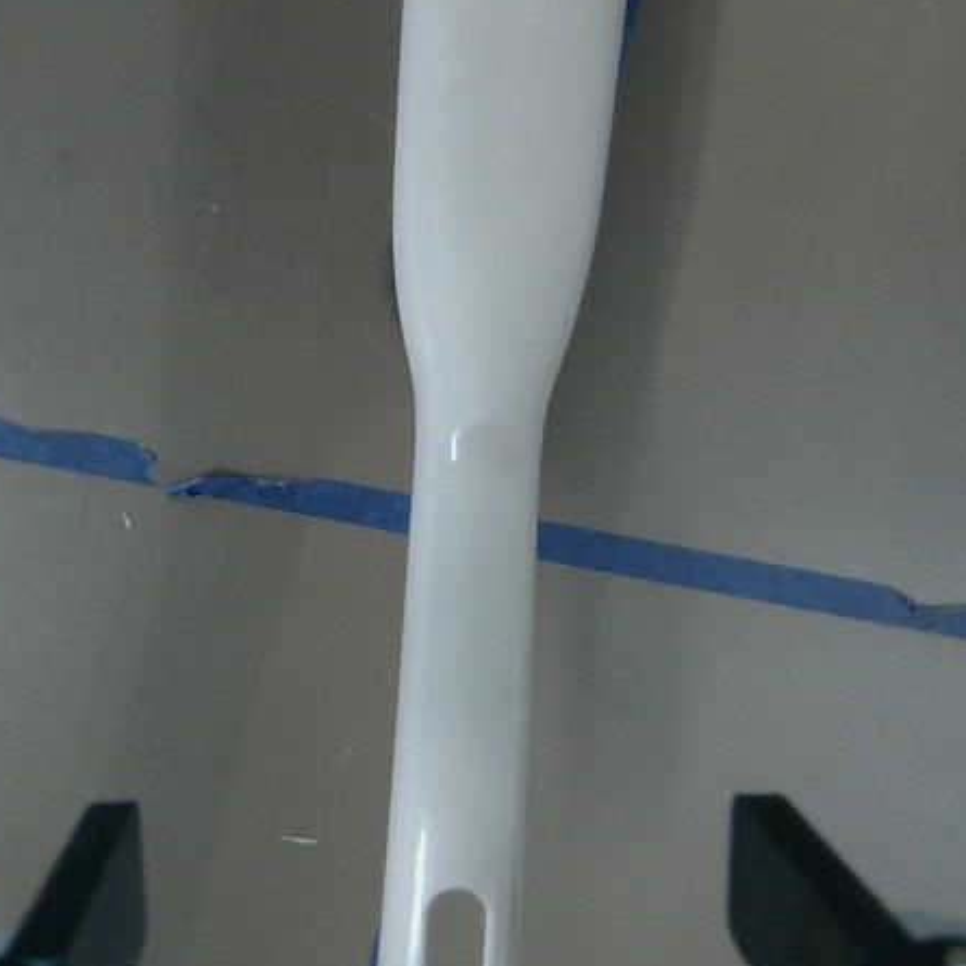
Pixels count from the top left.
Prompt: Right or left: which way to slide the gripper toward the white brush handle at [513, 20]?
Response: Right

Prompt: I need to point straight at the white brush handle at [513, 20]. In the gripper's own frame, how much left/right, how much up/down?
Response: Right 1.5cm / up 13.2cm

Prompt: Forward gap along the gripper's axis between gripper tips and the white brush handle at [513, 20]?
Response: 2.3cm

